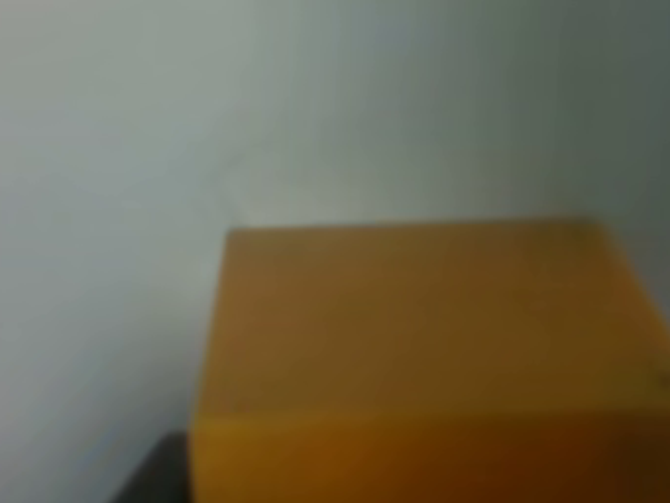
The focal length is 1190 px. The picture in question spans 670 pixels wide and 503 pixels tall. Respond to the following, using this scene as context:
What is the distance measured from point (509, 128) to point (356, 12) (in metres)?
0.021

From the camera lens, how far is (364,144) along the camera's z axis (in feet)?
0.418

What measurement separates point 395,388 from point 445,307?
15mm

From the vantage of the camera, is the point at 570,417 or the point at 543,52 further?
the point at 543,52

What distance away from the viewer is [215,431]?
0.102m

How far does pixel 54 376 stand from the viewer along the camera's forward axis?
13.4cm

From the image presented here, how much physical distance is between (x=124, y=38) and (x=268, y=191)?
22mm

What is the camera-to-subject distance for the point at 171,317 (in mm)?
132

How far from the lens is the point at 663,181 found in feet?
0.434

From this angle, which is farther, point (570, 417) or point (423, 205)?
point (423, 205)

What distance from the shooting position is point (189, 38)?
0.119 m

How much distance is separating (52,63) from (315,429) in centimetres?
4.6

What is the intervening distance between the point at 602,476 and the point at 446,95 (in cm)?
4.4

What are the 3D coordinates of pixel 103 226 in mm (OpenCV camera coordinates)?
(-24, -3, 127)

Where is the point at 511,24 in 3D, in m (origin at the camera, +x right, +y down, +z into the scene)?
(0.019, -0.024, 0.124)

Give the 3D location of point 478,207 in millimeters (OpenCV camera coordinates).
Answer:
(16, -5, 132)

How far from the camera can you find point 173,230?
0.128 meters

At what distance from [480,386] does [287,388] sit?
0.017m

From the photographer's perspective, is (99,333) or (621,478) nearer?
(621,478)

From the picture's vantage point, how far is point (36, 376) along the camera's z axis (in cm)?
13.4

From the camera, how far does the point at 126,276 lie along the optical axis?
0.424 feet
